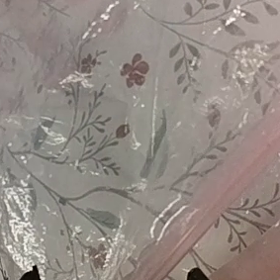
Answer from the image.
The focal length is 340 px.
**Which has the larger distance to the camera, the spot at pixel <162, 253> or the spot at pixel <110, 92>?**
the spot at pixel <110, 92>

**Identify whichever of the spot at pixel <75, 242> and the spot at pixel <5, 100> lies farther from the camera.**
the spot at pixel <5, 100>

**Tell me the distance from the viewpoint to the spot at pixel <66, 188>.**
189 millimeters

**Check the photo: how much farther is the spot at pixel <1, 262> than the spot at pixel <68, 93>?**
50 millimeters

